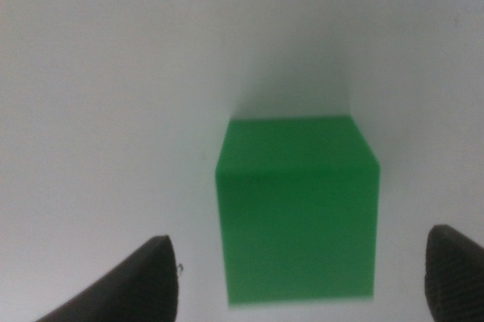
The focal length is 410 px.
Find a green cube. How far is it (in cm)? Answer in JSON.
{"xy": [299, 210], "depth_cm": 11.8}
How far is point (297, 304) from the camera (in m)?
0.183
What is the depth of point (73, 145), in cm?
15.2
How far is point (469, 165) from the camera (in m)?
0.166
